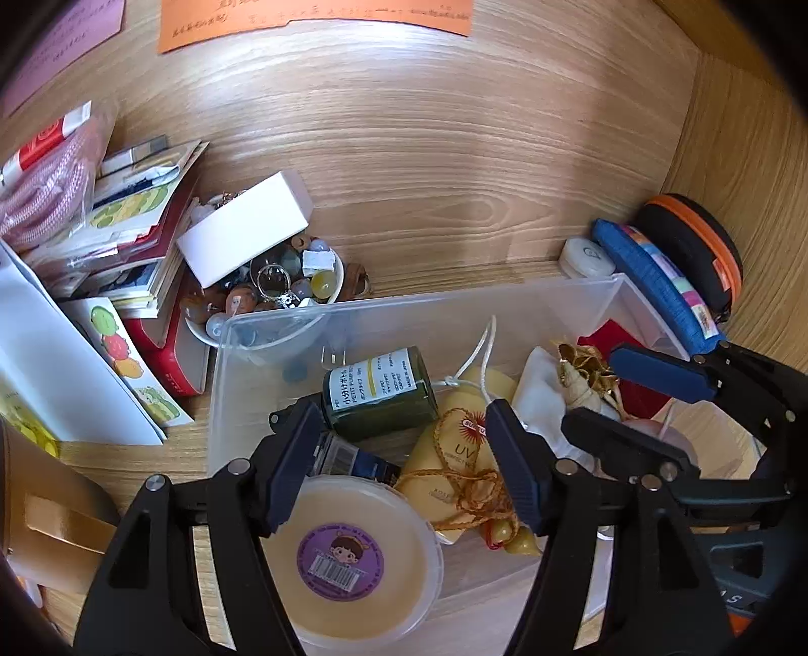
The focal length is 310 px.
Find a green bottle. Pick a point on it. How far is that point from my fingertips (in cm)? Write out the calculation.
Where the fingertips would meet: at (403, 407), depth ~ 13.1 cm
Green bottle: at (379, 391), depth ~ 14.0 cm
Ahead = object depth - fingertip depth = 14.0 - 13.1 = 0.9 cm
Right of the fingertips ~ -1.1 cm
Down from the fingertips ~ -0.5 cm
Total distance = sqrt(ahead**2 + right**2 + down**2) = sqrt(0.9**2 + (-1.1)**2 + (-0.5)**2) = 1.5 cm
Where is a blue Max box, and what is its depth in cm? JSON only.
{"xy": [353, 456], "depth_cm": 13.8}
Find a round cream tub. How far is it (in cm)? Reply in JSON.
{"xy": [349, 555], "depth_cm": 8.0}
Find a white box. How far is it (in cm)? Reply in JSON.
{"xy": [242, 236], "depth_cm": 14.0}
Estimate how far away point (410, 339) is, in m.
0.168
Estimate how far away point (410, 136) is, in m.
0.193
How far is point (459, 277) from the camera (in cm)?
28.6
